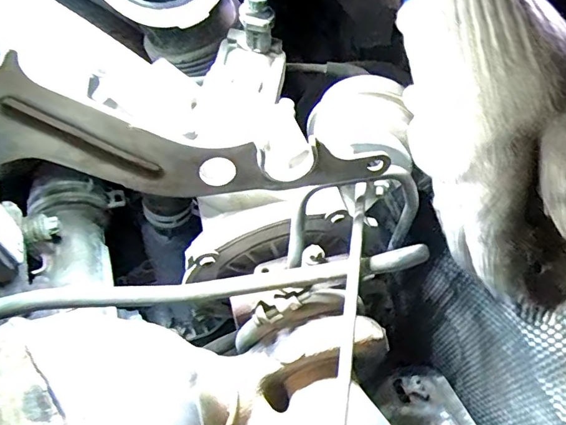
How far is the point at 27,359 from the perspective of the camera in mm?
198

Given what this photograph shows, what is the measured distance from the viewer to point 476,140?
0.218 m

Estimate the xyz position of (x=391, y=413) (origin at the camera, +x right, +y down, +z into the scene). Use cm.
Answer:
(8.3, 15.4, 35.9)

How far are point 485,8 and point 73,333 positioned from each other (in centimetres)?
23.5

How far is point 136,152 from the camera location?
8.51 inches

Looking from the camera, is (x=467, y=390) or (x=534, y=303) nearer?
(x=534, y=303)

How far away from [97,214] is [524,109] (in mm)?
293

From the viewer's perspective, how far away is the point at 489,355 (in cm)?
34.6

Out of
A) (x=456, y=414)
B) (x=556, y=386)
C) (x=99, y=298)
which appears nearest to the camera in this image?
(x=99, y=298)

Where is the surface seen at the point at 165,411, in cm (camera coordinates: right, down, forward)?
(-4.9, 8.3, 20.0)

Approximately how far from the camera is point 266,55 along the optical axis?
296 mm

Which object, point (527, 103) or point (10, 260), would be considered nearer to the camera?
point (527, 103)

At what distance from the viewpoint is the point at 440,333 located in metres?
0.424

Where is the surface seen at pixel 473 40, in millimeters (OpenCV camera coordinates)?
(86, -78, 211)

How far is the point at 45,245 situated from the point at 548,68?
31.0cm

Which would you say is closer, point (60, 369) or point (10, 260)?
point (60, 369)

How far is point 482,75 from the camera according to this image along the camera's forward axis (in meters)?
0.210

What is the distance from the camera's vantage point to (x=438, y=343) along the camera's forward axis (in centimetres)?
43.0

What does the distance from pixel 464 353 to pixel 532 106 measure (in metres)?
0.249

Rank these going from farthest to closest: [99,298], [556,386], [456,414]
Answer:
[456,414]
[556,386]
[99,298]

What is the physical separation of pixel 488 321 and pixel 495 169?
160 millimetres

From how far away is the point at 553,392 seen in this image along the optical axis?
280mm
